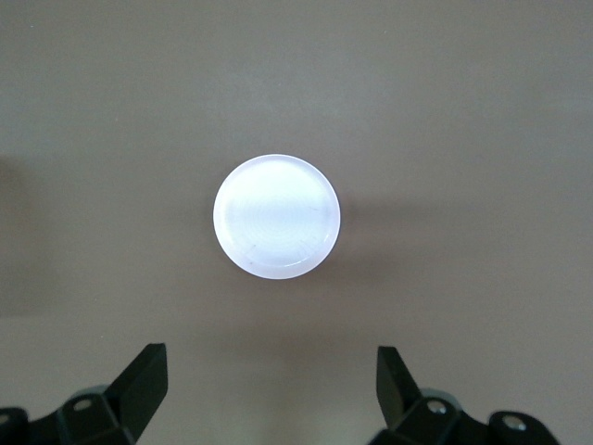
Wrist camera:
Question: How far in front of the tool tip does the empty pale pink plate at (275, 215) sit along the gripper's axis, ignoring sideways offset, in meters?
Answer: 0.373

Question: by how far is the empty pale pink plate above or below the gripper axis in the wrist cam image
[meters] Count down as positive.
Answer: -0.029

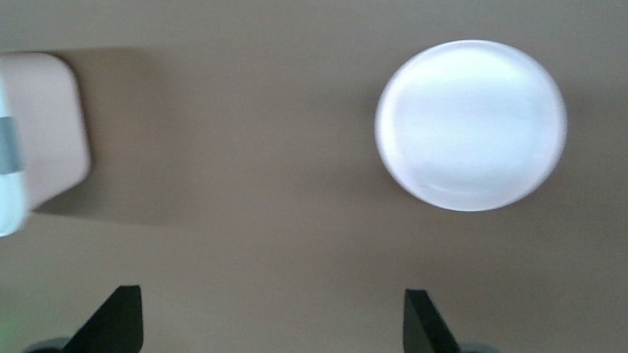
Question: How far in front of the tool tip does the pink plate at (470, 125) sit along the gripper's axis, ignoring sideways offset, in meters?
Answer: 0.316

Question: by how far is the pink plate at (470, 125) above or below the gripper axis in the wrist cam image
[meters] Count down as positive.
Answer: -0.036

